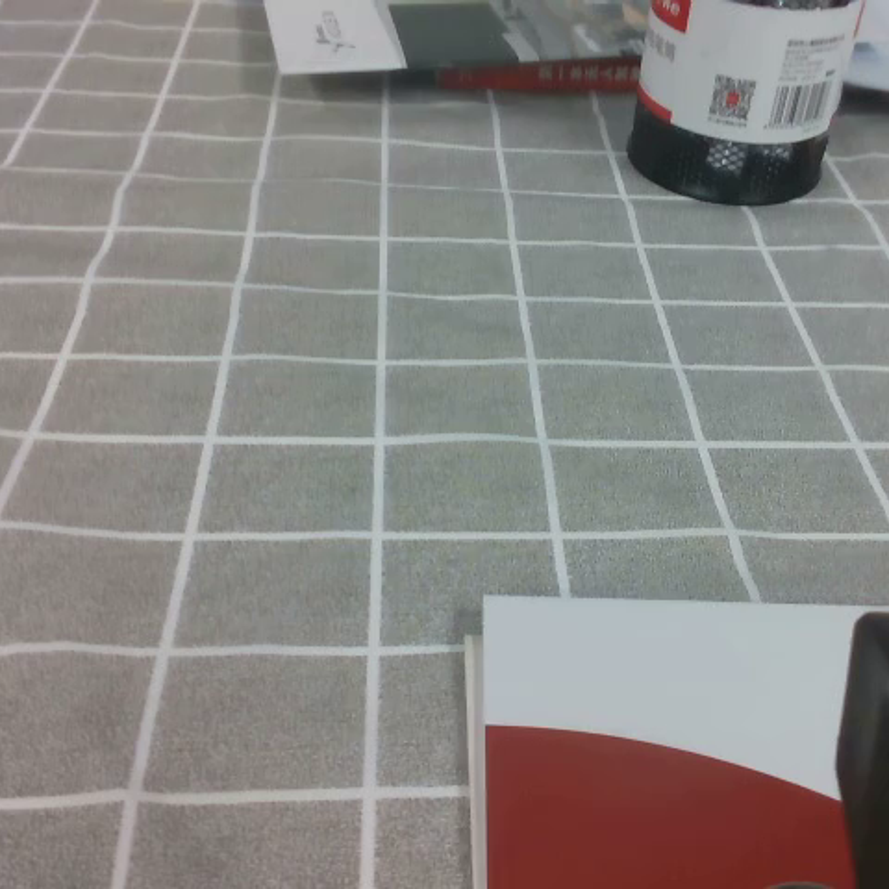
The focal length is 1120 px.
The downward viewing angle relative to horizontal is 40°.
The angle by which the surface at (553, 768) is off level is 0°.
